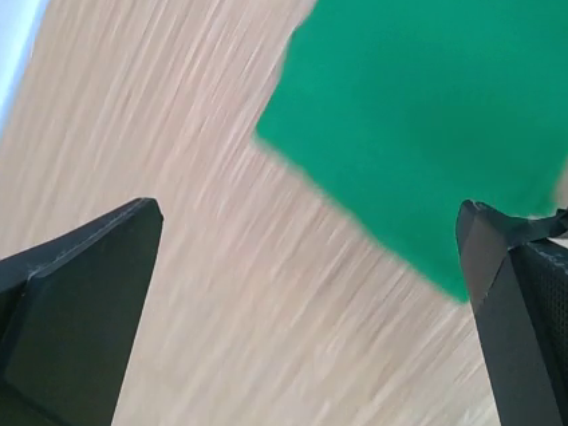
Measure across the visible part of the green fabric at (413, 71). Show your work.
Real size: about 18.5 cm
Edge pixels: (311, 13), (566, 159)
Apparent size = sqrt((566 - 311)^2 + (159 - 13)^2) = 294 px
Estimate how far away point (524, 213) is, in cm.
29.1
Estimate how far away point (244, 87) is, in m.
0.397
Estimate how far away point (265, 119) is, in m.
0.382
